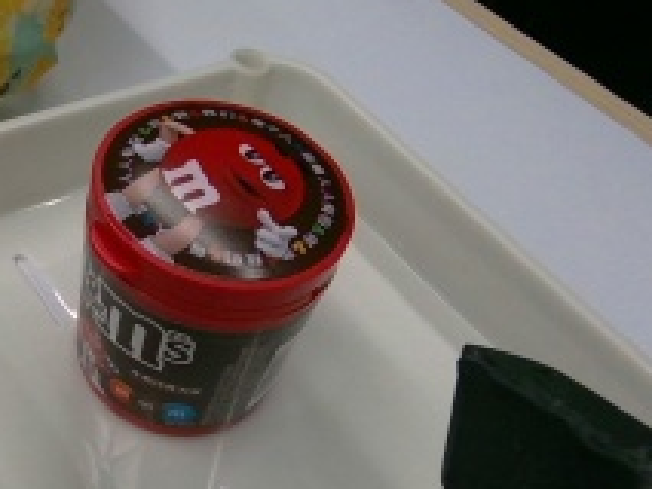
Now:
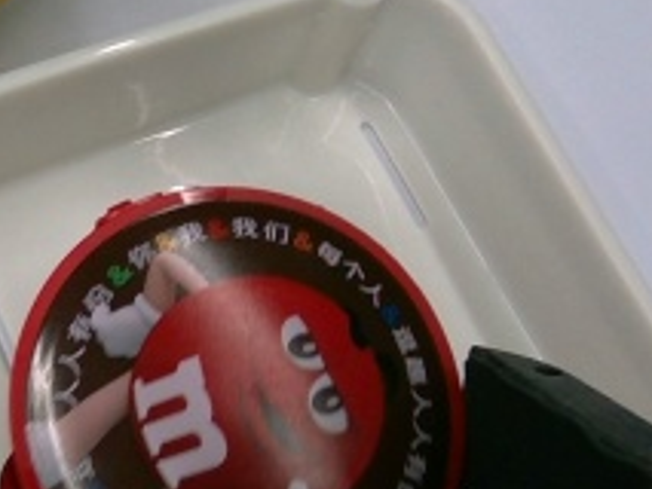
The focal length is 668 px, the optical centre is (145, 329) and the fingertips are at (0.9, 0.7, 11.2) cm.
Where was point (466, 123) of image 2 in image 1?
[340, 141]
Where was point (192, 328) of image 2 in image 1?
[190, 148]
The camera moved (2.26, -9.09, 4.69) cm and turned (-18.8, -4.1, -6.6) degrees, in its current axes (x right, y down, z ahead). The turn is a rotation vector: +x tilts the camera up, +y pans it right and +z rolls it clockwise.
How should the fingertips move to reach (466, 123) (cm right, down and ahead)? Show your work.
Same point in image 1: (340, 141)
Lens distortion: small
Corrected for the turn = (340, 141) rotated by (18.8, 4.1, 6.6) degrees = (469, -106)
Disparity in y = -106 - 123 = -229 px
Pixels from centre = -106 - 329 = -435 px
Depth = (focal length * move down - pixels from centre * move ahead) / disparity = (668 * (-9.09) - (-435) * 4.69) / (-229) = (-6072.12 - (-2040.15)) / (-229) = -4031.97 / (-229) = 17.6 cm
Right of the camera = (x - centre x) * depth / focal length = (466 - 145) * 17.6 / 668 = 8.5 cm
Down from the camera = (y - centre y) * depth / focal length = (123 - 329) * 17.6 / 668 = -5.4 cm
Offset = (right, down, depth) - fingertips = (8.5, -5.4, 17.6) - (0.9, 0.7, 11.2) = (7.6, -6.1, 6.4) cm
Is that point where the fingertips would close? no
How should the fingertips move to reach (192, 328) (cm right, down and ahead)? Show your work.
Same point in image 1: (190, 148)
Lens distortion: small
Corrected for the turn = (190, 148) rotated by (18.8, 4.1, 6.6) degrees = (288, -113)
Disparity in y = -113 - 328 = -441 px
Pixels from centre = -113 - 329 = -442 px
Depth = (focal length * move down - pixels from centre * move ahead) / disparity = (668 * (-9.09) - (-442) * 4.69) / (-441) = (-6072.12 - (-2072.98)) / (-441) = -3999.14 / (-441) = 9.1 cm
Right of the camera = (x - centre x) * depth / focal length = (192 - 145) * 9.1 / 668 = 0.6 cm
Down from the camera = (y - centre y) * depth / focal length = (328 - 329) * 9.1 / 668 = 0.0 cm
Offset = (right, down, depth) - fingertips = (0.6, 0.0, 9.1) - (0.9, 0.7, 11.2) = (-0.3, -0.7, -2.1) cm
Is that point where the fingertips would close? maybe
